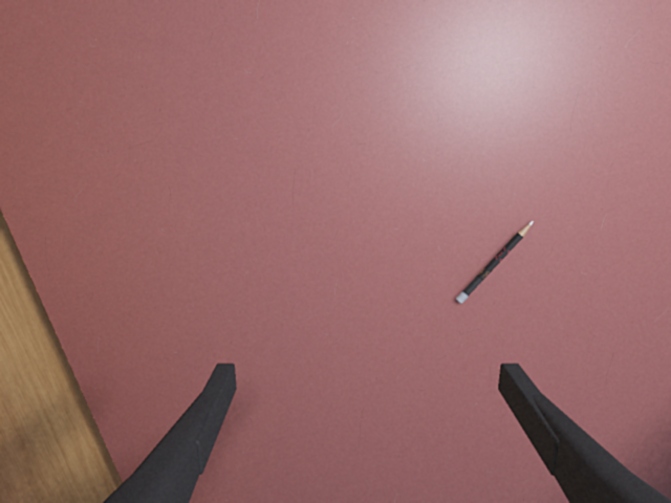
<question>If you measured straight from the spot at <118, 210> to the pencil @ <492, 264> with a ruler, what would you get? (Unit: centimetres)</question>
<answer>Around 35.3 centimetres</answer>
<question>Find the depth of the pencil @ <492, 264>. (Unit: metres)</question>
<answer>Around 0.392 metres</answer>
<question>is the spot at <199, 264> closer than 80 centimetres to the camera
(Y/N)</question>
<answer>Y</answer>
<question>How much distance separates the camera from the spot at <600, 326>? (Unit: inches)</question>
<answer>Around 16.1 inches</answer>
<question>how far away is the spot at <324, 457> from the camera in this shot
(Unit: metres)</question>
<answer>Around 0.456 metres</answer>
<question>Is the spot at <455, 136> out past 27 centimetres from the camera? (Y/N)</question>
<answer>Y</answer>
